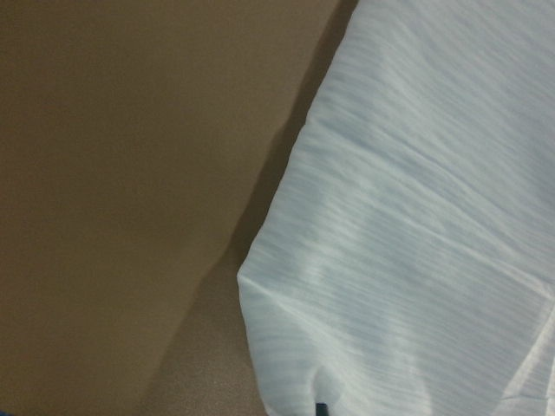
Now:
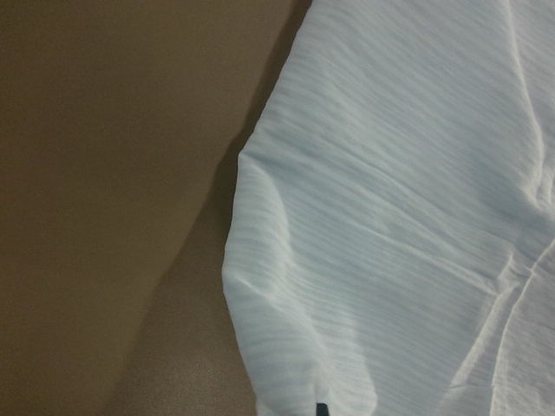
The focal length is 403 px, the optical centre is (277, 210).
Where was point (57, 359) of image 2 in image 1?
[91, 365]
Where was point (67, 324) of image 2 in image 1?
[102, 327]
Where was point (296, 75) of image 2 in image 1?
[352, 59]
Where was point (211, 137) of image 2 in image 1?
[259, 126]
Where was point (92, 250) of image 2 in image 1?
[130, 247]
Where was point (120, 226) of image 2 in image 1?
[161, 222]
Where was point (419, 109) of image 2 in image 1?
[481, 98]
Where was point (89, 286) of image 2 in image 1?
[127, 286]
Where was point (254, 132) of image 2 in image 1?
[306, 122]
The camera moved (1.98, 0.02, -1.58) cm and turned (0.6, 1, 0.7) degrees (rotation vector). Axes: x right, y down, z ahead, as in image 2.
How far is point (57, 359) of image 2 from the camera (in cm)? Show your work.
Same point in image 1: (91, 365)
Lens distortion: small
Without the rotation = (91, 365) rotated by (-0.6, -1, -0.7) degrees = (84, 374)
Shift in x = 84 - 57 = 27 px
Pixels from centre = 84 - 277 = -193 px
Depth = (focal length * move right - pixels from centre * move ahead) / shift = (403 * 1.98 - (-193) * (-1.58)) / 27 = (797.94 - 304.94) / 27 = 493 / 27 = 18.3 cm
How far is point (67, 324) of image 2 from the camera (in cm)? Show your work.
Same point in image 1: (102, 327)
Lens distortion: small
Without the rotation = (102, 327) rotated by (-0.6, -1, -0.7) degrees = (94, 335)
Shift in x = 94 - 67 = 27 px
Pixels from centre = 94 - 277 = -183 px
Depth = (focal length * move right - pixels from centre * move ahead) / shift = (403 * 1.98 - (-183) * (-1.58)) / 27 = (797.94 - 289.14) / 27 = 508.8 / 27 = 18.8 cm
